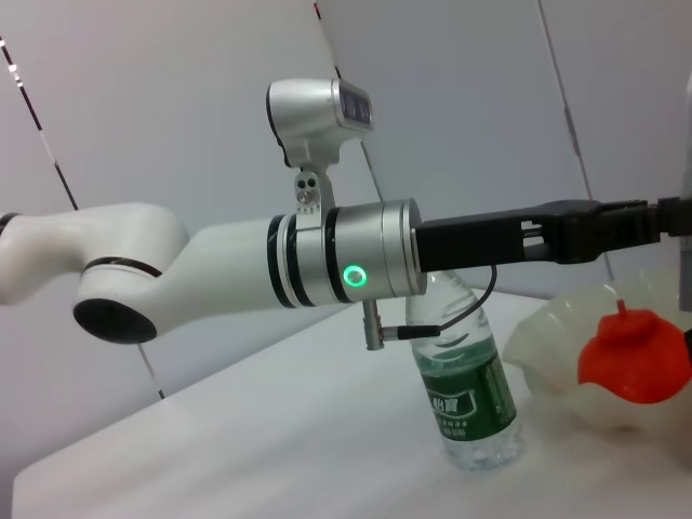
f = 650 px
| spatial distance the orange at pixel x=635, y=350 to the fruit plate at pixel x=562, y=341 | 0.103 m |
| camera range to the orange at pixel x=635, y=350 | 0.473 m |
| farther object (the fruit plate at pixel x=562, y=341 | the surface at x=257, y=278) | the fruit plate at pixel x=562, y=341 |
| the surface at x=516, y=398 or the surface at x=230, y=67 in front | the surface at x=516, y=398 |
